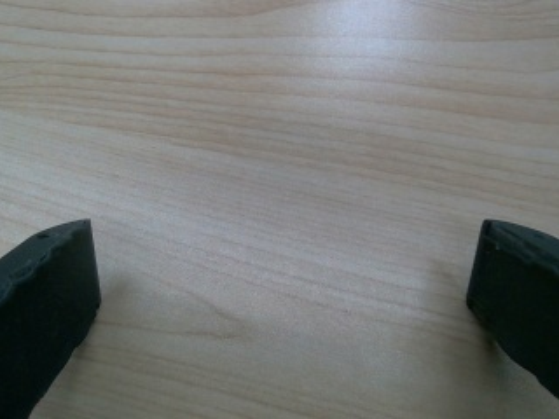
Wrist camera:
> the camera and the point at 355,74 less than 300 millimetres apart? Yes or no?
Yes
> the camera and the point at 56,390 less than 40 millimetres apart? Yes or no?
No
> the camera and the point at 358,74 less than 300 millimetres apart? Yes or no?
Yes
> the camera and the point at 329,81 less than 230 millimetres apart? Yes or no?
Yes
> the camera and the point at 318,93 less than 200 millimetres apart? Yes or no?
Yes
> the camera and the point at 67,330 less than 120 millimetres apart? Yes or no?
Yes
